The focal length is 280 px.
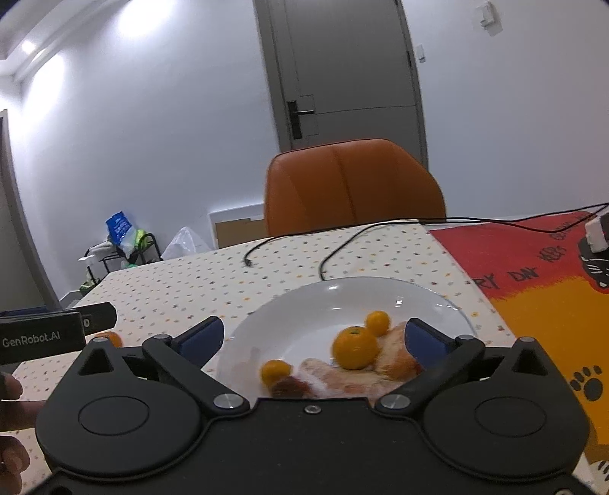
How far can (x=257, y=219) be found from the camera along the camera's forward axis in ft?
5.676

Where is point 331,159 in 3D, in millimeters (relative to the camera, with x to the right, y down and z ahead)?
(46, -235, 701)

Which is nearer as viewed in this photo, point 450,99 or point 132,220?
point 450,99

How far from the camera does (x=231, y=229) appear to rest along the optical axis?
1735 millimetres

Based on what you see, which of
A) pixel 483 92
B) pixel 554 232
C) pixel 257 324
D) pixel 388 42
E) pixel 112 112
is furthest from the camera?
pixel 112 112

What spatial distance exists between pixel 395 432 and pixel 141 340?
36.7cm

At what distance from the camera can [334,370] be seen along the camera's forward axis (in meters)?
0.216

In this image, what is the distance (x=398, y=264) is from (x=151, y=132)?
181.9cm

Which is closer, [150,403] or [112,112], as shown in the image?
[150,403]

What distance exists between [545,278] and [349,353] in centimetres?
29.5

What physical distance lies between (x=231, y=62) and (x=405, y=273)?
166.1 centimetres

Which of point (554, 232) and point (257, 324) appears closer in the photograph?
point (257, 324)

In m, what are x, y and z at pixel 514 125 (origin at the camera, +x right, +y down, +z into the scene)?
(0.698, -0.436, 0.733)

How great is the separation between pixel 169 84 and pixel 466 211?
1.889m

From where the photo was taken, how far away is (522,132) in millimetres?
696

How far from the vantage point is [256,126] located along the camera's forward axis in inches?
61.20

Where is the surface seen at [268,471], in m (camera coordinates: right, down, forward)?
(-0.008, 0.037, 0.037)

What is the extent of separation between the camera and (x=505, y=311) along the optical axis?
0.258m

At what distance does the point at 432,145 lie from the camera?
4.897 feet

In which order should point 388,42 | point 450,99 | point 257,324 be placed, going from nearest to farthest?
point 257,324
point 450,99
point 388,42

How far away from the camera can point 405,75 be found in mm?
1416

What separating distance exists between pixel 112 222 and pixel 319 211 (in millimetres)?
1637

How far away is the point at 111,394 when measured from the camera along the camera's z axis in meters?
0.048
